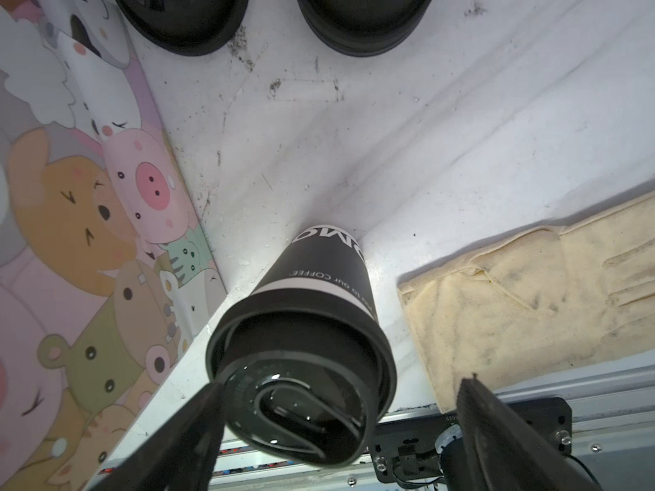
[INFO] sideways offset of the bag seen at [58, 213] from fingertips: Left: 118 mm.
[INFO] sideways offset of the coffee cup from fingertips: Left: 5 mm.
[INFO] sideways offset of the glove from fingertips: Right: 186 mm.
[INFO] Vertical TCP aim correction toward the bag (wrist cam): Up.
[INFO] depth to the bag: 117 mm.
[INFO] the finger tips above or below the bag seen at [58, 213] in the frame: Below.
